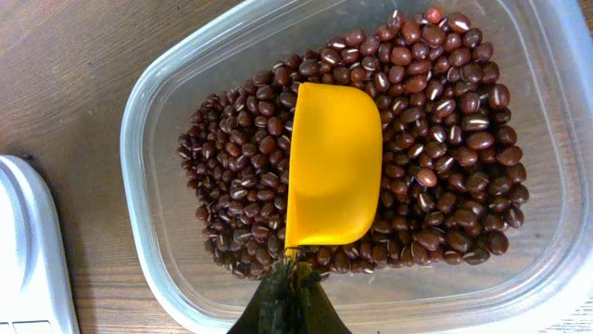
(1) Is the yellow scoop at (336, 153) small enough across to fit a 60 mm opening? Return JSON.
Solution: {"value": true}
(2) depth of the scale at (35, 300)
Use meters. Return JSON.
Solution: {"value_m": 0.263}
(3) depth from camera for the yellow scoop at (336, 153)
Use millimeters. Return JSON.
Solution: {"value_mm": 103}
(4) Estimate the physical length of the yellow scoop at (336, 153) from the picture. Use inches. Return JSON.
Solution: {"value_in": 2.2}
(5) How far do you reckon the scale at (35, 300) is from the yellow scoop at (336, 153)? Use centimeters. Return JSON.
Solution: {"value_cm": 31.5}
